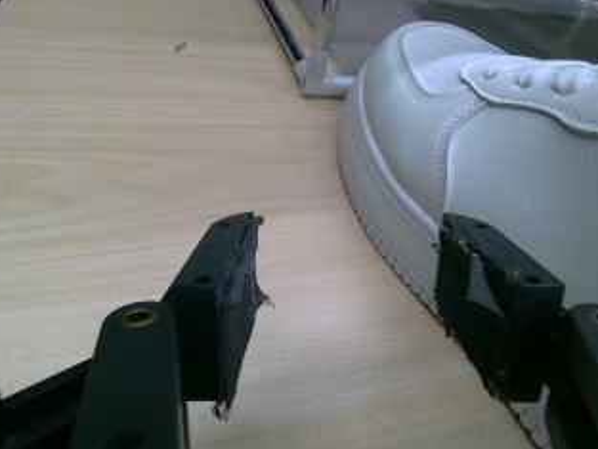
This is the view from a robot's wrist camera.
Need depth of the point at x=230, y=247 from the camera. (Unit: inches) 3.4 inches
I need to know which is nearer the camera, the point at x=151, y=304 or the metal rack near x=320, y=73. the point at x=151, y=304
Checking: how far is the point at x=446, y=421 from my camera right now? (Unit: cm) 12.8 centimeters
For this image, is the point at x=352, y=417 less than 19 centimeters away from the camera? yep
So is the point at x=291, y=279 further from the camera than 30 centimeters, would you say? nope
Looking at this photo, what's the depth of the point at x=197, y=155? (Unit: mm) 203 millimeters
